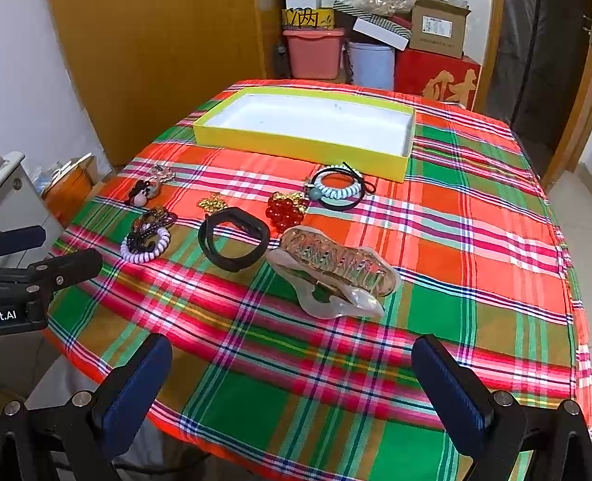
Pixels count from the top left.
Question: Quick check: how far is the surface at (x=518, y=362) from the red box located at (x=442, y=81)?
Answer: Roughly 49.5 inches.

Question: Which object has the greater depth, the yellow box located at (x=308, y=18) or the red box located at (x=442, y=81)?
Answer: The farther one is the red box.

Question: Which is the more distant of the surface at (x=398, y=332) and the surface at (x=441, y=180)?
Answer: That's the surface at (x=441, y=180).

Question: For this image, determine the depth of the surface at (x=303, y=433).
Answer: I'd estimate 5.8 inches.

Question: the surface at (x=518, y=362) further than 4 inches from cam
Answer: yes

